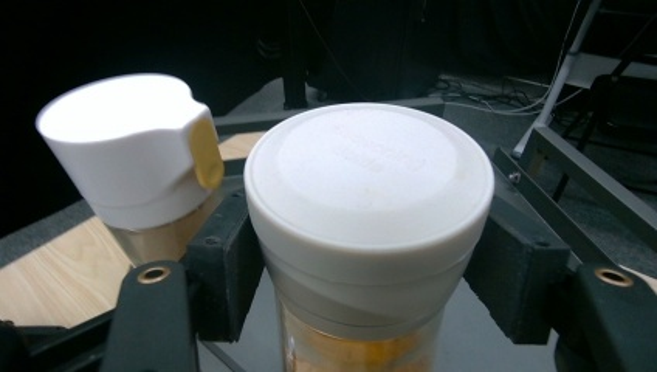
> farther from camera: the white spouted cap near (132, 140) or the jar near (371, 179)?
The white spouted cap, it's more distant.
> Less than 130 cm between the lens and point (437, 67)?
Nope
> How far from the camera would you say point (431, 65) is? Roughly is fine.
Around 239 cm.
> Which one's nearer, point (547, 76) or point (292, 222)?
Point (292, 222) is closer.
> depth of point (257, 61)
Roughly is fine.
Approximately 176 cm.
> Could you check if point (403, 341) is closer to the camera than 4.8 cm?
Nope
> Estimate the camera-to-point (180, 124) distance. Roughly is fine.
About 11 cm.
